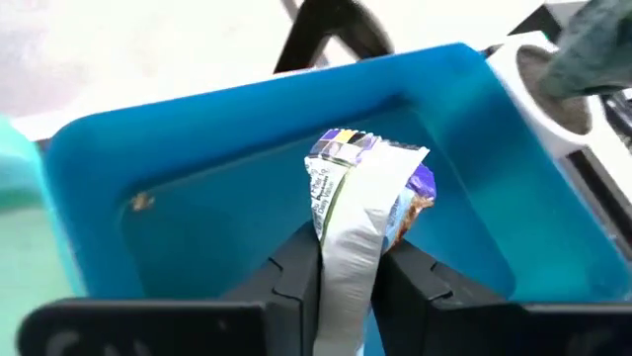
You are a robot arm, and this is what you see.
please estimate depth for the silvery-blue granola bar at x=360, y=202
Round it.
approx. 0.08 meters

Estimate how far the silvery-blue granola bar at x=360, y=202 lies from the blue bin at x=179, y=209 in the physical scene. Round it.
approx. 0.14 meters

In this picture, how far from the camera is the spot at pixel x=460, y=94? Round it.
approx. 0.24 meters

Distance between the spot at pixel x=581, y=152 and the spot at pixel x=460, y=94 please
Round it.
approx. 0.18 meters

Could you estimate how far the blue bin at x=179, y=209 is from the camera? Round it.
approx. 0.18 meters

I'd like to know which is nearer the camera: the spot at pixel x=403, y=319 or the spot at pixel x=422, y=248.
the spot at pixel x=403, y=319

